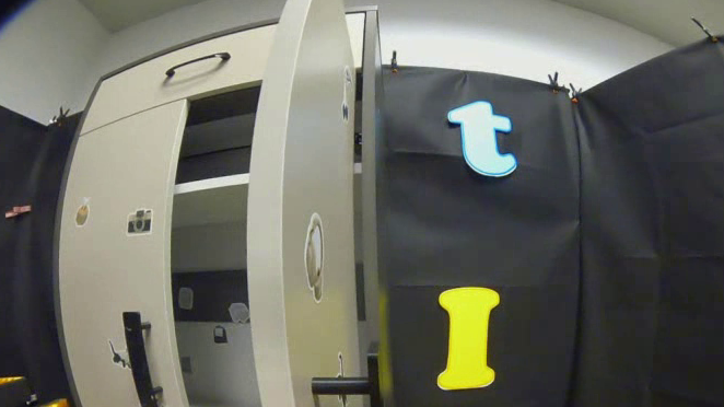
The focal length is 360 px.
What is the distance between the camera and pixel (174, 300) (millimetres)?
662 millimeters
How far would I have to move to get from pixel (174, 300) to pixel (501, 97) in a straight line (millimetres)?
1102 millimeters
Guess how far pixel (320, 332) is from the lens. In millimetres, please.
179 millimeters
